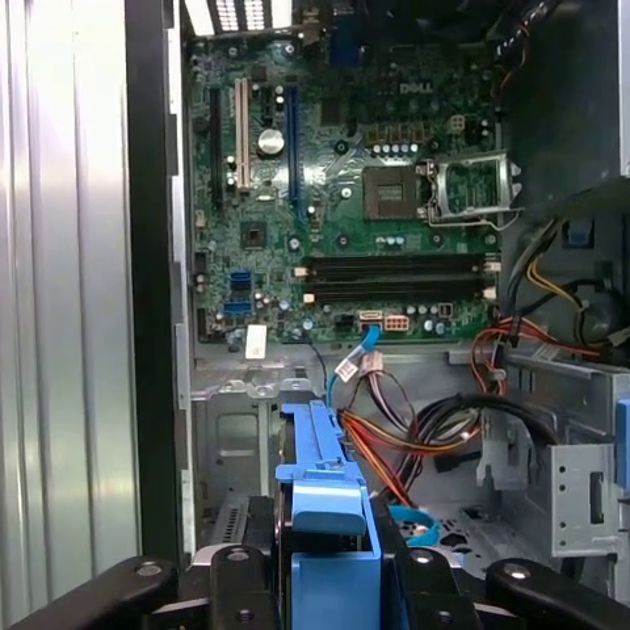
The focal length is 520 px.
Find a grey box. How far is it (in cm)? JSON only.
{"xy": [586, 108], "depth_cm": 30.3}
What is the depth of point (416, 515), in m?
0.317
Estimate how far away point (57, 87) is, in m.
0.434
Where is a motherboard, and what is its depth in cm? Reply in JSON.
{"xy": [326, 239], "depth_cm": 41.5}
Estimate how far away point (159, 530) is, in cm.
26.5
